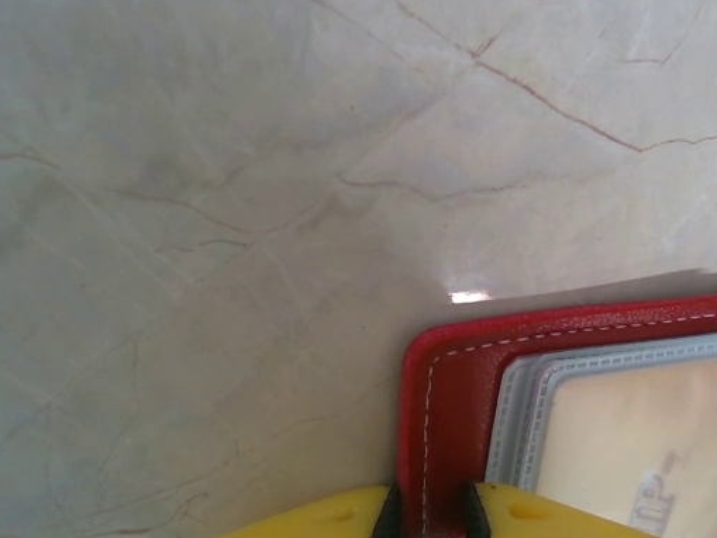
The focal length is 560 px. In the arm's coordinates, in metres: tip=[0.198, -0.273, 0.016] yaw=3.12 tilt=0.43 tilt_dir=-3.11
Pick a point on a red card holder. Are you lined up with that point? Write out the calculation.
Red card holder: pixel (455, 364)
Where the gripper would land: (432, 511)
Offset right in the image ≈ 0.002 m
Offset up in the image ≈ 0.029 m
Image right, in the arm's axes = (cos(yaw), sin(yaw)) = (cos(3.12), sin(3.12)) = (-1.000, 0.022)
Image up, in the arm's axes = (-sin(yaw), cos(yaw)) = (-0.022, -1.000)
Move = offset right * image right + offset up * image up = 0.002 * (-1.000, 0.022) + 0.029 * (-0.022, -1.000) = (-0.003, -0.029) m
Target = tip + move = (0.198, -0.273) + (-0.003, -0.029) = (0.195, -0.302) m
Length of the move = sqrt((-0.003)^2 + (-0.029)^2) = 0.029 m
Lined up (within 0.02 m)? 0.029 >= 0.02, so no
